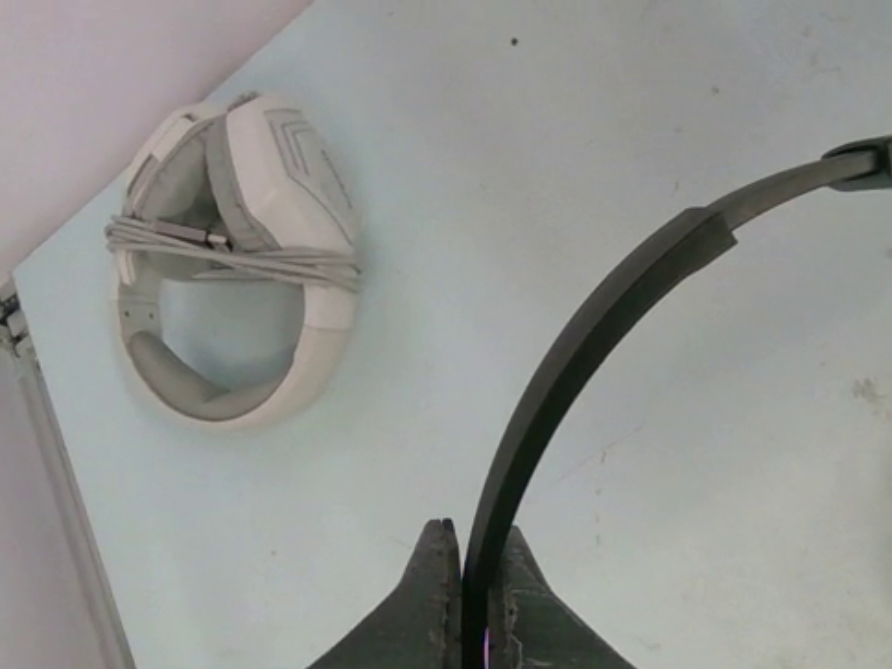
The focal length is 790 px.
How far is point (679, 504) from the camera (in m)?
0.423
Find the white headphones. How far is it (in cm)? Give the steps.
Location: (240, 212)
Edge pixels: (215, 108), (257, 424)
Size in pixels = √((257 - 215)² + (424 - 108)²) = 319 px
Physical size ≈ 18.9 cm
Distance = focal length · physical size / size in pixels = 790 · 18.9 / 319 = 46.8 cm
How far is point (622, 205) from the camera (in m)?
0.455
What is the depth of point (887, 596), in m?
0.379
